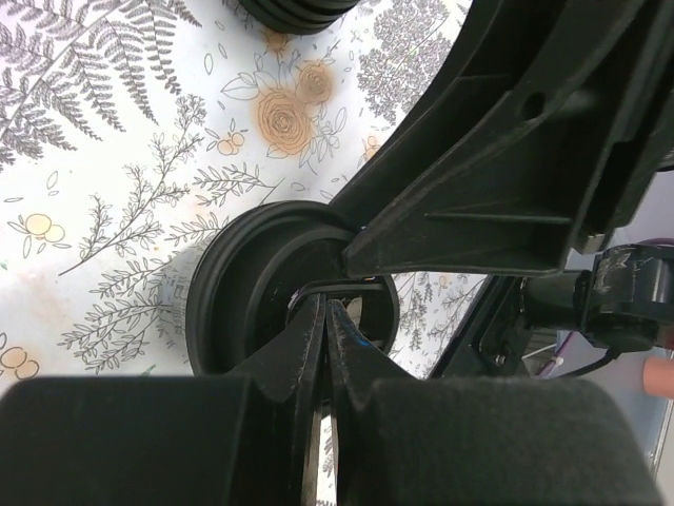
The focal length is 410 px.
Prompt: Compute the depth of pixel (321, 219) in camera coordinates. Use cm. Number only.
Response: 16.0

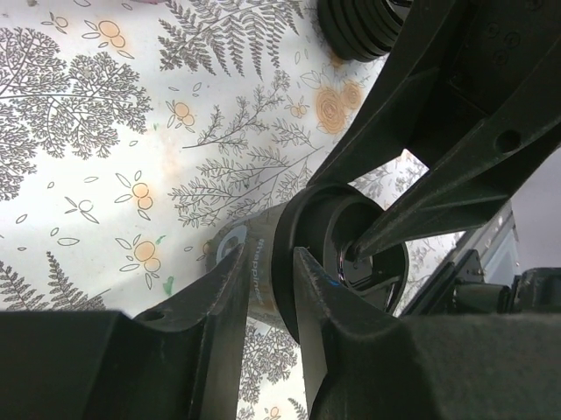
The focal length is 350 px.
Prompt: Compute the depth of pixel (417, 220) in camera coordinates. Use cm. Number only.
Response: 16.6

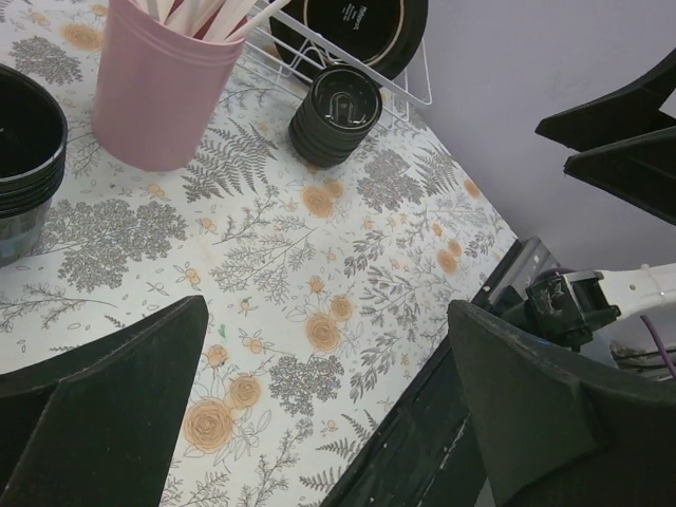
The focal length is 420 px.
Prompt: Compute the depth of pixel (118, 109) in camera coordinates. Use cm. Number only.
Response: 35.9

